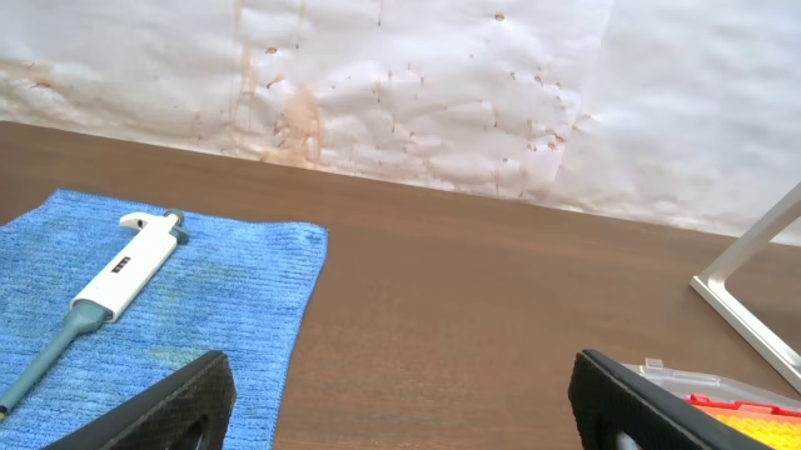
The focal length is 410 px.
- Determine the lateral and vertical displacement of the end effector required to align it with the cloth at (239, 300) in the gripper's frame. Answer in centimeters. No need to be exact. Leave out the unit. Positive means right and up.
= (-14, -13)
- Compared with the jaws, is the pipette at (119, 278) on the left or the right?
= left
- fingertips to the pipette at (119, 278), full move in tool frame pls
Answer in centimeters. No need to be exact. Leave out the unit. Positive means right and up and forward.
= (-22, -10, 18)
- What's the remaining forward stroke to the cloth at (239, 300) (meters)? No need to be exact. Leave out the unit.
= 0.20
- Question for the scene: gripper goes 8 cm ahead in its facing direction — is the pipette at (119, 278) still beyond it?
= yes
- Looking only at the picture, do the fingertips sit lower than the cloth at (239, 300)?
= yes
